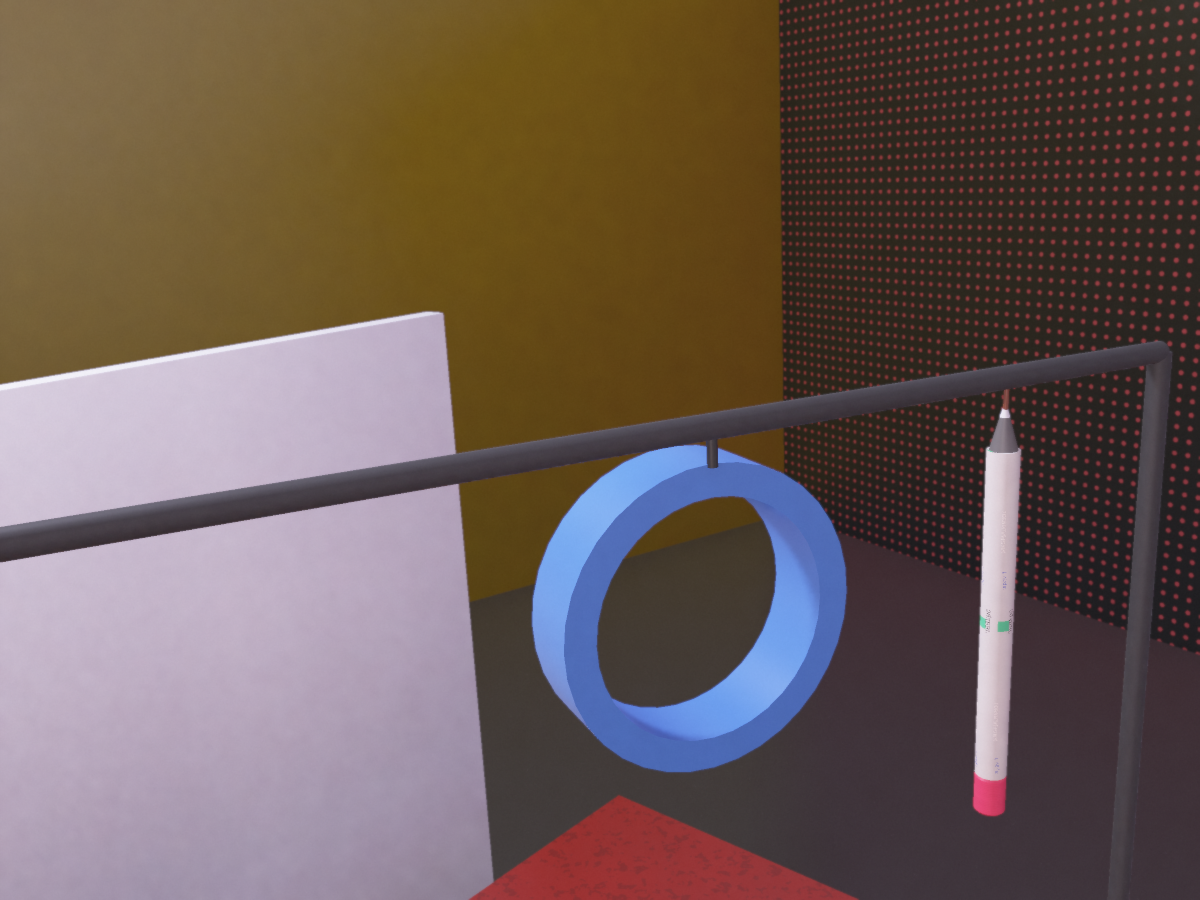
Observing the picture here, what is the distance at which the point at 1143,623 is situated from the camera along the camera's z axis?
403 mm

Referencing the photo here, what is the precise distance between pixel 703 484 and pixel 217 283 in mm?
2974

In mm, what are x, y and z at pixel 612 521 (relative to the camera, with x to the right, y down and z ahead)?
(3, 20, 304)

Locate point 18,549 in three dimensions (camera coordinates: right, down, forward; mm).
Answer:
(-126, 22, 238)

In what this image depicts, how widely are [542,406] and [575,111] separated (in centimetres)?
96.3

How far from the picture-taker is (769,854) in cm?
226.1

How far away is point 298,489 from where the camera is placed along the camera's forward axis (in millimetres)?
262

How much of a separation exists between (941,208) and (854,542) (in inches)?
48.93

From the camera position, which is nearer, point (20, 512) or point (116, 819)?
point (20, 512)

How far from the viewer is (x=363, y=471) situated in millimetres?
269

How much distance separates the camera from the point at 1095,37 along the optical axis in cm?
295.4

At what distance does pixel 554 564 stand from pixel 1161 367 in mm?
225

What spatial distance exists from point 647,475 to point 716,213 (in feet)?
12.272

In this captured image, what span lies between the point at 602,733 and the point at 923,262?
11.473 feet

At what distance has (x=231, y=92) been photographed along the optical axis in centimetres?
297.0

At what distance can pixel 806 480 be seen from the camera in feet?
13.934

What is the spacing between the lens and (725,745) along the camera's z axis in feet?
1.104

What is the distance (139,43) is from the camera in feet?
9.274

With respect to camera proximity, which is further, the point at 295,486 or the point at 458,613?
the point at 458,613

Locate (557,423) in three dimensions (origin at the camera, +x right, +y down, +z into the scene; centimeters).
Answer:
(-14.4, -9.0, 373.1)

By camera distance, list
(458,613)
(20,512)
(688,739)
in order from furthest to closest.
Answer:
(458,613), (20,512), (688,739)

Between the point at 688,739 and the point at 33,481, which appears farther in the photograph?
the point at 33,481

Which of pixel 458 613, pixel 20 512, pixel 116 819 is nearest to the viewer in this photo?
pixel 20 512
